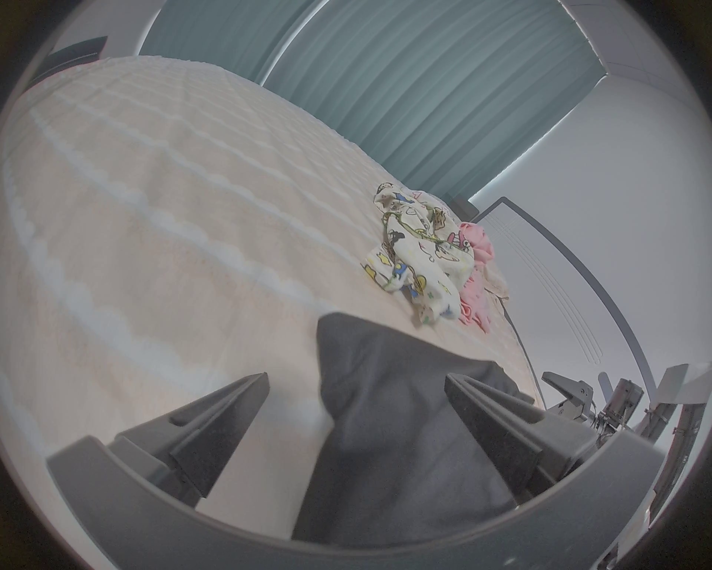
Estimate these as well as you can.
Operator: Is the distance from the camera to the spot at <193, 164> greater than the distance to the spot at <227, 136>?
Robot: no
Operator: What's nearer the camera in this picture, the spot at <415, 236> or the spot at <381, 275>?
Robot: the spot at <381, 275>
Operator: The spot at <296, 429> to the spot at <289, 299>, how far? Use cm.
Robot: 8.1 cm
